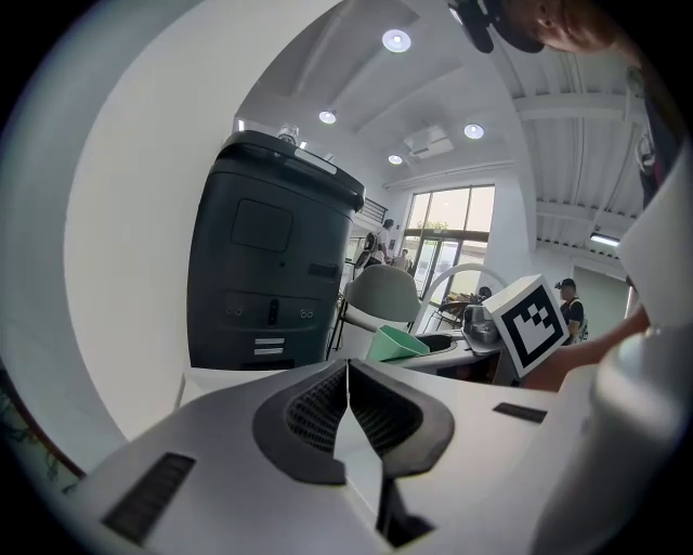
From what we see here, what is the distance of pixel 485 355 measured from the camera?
11.3 cm

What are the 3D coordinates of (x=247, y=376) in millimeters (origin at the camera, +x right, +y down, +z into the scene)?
(-188, 187, 259)

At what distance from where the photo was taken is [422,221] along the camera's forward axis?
5494mm

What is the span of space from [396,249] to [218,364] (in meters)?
6.296

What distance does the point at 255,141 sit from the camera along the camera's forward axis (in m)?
0.291

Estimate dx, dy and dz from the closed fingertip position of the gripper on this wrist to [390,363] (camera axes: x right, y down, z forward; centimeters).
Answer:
(3.6, 2.9, 3.6)

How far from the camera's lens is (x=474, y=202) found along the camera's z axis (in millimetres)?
3958

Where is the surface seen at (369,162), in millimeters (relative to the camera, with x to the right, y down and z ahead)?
(912, -4409, 5339)

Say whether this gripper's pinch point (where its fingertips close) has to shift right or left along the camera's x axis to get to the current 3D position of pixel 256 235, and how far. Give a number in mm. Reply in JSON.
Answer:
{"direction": "left", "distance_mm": 249}

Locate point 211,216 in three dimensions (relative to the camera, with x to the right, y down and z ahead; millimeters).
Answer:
(-344, -163, 337)

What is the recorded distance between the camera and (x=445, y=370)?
0.120 meters

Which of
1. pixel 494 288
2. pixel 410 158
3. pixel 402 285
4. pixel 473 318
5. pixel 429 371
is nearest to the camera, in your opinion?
pixel 429 371

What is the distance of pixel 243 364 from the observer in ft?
1.474

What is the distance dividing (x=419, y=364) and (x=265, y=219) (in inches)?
18.24

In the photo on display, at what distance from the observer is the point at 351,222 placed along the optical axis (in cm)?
60.4

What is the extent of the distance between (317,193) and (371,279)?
492 mm

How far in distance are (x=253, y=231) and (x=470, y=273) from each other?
17.170ft

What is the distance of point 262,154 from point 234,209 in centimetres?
16.1

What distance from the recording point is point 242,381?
24.6cm

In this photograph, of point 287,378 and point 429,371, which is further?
point 429,371

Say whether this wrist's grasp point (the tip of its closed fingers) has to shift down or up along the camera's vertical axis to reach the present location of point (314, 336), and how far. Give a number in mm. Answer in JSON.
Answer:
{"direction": "down", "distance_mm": 166}

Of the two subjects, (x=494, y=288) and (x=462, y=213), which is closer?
(x=494, y=288)

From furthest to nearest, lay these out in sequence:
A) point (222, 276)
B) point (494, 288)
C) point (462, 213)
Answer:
point (462, 213) → point (494, 288) → point (222, 276)

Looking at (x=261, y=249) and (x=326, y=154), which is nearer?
(x=261, y=249)

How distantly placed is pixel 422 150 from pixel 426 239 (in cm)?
292.4

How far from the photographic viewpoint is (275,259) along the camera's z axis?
0.447 meters

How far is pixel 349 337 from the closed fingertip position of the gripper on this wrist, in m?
1.519
